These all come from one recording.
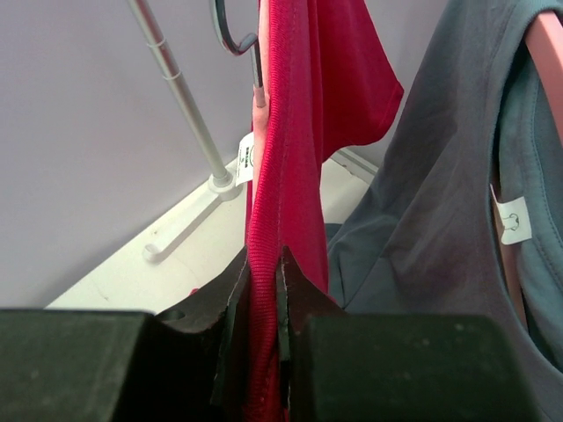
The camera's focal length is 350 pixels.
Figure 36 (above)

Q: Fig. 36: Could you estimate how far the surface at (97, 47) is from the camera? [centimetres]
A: Approximately 42.4 centimeters.
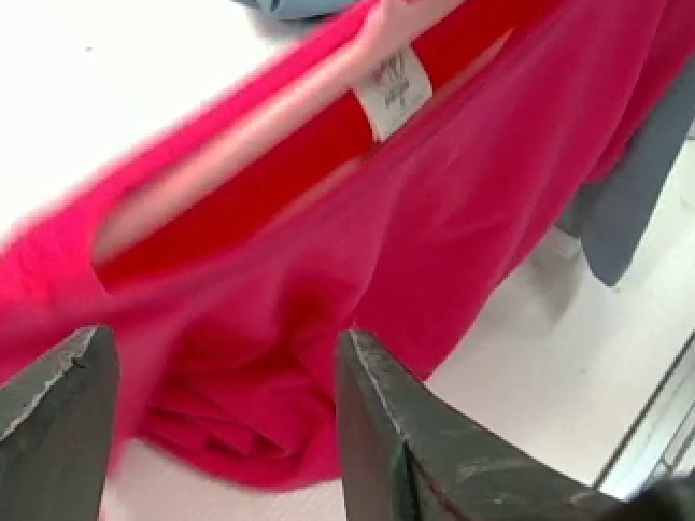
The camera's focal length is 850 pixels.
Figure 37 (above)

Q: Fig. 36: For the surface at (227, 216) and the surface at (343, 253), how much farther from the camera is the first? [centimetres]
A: It's 13.8 centimeters deeper.
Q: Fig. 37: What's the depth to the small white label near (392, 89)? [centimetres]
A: 23.8 centimeters or so.
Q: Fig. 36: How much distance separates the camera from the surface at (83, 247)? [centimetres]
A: Depth: 57.8 centimeters.
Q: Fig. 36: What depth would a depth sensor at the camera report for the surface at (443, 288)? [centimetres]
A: Roughly 30.0 centimeters from the viewpoint.
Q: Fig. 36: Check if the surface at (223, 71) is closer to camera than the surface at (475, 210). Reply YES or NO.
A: NO.
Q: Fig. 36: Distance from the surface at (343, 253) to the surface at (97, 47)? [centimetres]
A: About 41.1 centimeters apart.
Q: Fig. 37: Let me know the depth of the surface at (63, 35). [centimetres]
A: Approximately 66.0 centimeters.
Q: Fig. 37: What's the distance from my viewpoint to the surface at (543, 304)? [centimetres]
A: 57.6 centimeters from the camera.
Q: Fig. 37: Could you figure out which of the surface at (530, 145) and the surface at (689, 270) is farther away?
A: The surface at (689, 270) is more distant.
